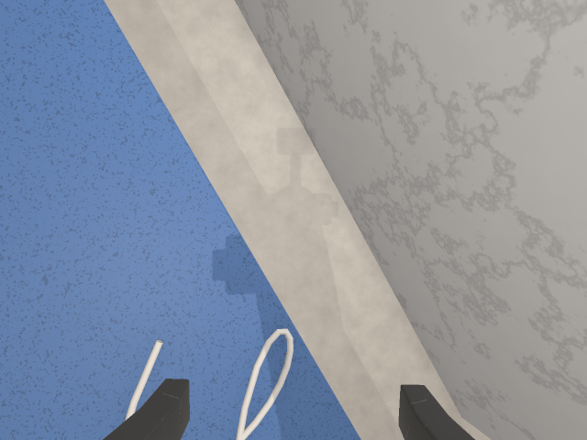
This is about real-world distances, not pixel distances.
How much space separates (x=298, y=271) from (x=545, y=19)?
0.809 metres

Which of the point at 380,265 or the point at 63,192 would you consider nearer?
the point at 63,192

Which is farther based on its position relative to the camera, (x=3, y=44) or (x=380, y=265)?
(x=380, y=265)

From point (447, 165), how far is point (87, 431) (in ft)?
1.911

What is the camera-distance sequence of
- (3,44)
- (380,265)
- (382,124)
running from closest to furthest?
(3,44), (382,124), (380,265)

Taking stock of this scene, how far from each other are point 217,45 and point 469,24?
752 mm

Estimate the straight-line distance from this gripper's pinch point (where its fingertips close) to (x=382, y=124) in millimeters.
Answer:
638

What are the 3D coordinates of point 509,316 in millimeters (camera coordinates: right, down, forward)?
(392, 176, 661)

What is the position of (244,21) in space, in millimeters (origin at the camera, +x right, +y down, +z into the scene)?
(-138, -557, 1022)

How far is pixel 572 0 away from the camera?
328mm

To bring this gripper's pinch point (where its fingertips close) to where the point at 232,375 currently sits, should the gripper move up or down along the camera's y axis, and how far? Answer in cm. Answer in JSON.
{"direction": "down", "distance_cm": 8.3}

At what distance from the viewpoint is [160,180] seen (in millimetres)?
343

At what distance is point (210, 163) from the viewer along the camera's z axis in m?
0.996

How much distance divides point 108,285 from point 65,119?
0.504 ft

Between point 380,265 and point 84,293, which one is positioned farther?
point 380,265

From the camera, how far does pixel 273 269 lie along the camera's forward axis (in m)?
1.033

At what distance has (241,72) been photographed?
101.8 centimetres

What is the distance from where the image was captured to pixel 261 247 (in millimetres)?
1026

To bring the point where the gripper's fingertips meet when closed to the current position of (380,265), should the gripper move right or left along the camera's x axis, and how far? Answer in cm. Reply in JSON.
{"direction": "right", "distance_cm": 26.1}

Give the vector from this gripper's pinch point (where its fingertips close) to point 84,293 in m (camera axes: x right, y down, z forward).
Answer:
(-0.188, -0.003, 0.190)

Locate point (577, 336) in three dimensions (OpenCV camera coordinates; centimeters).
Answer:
(42.0, 17.3, 54.0)

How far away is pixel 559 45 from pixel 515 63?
5.1 cm

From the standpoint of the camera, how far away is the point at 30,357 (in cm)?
31.7

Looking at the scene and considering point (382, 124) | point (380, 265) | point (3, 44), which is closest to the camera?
point (3, 44)

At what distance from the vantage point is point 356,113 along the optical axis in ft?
2.491

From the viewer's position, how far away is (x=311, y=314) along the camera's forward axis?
1.058 m

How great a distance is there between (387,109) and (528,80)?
275 mm
